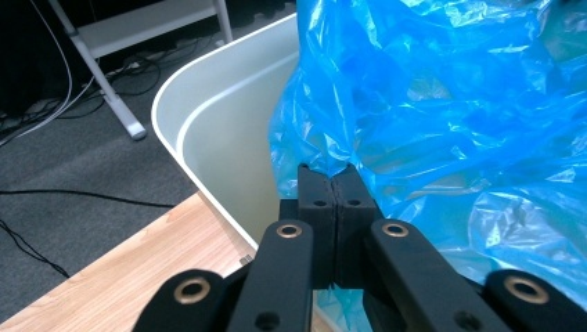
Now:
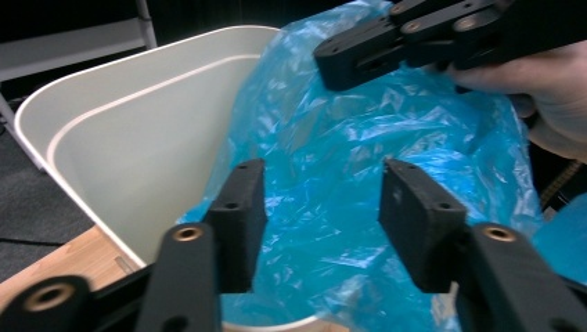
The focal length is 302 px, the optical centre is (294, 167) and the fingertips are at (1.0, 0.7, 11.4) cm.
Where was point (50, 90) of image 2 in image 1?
[175, 81]
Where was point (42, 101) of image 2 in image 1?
[169, 92]
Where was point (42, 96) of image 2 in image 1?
[169, 87]
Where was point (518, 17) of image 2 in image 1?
out of view
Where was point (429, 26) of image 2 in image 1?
out of view
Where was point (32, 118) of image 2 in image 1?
[163, 109]
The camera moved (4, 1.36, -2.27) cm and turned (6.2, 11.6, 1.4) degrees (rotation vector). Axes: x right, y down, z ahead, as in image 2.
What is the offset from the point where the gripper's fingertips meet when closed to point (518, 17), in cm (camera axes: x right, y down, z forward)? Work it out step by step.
In image 1: out of view, so can't triangulate
Depth by eye ≈ 11.7 cm
Right of the camera ≈ 8.8 cm
Down from the camera ≈ -5.9 cm
From the fingertips = (right, down, depth) - fingertips = (8.8, -5.9, 11.7) - (1.0, 0.7, 11.4) = (7.8, -6.6, 0.3) cm
Between the fingers? no
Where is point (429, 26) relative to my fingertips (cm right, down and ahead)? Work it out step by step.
In image 1: out of view, so can't triangulate
Depth by eye ≈ 13.2 cm
Right of the camera = (x - centre x) · depth / focal length = (429 - 294) · 13.2 / 302 = 5.9 cm
Down from the camera = (y - centre y) · depth / focal length = (26 - 167) · 13.2 / 302 = -6.2 cm
From the fingertips = (right, down, depth) - fingertips = (5.9, -6.2, 13.2) - (1.0, 0.7, 11.4) = (4.9, -6.9, 1.8) cm
Between the fingers? no
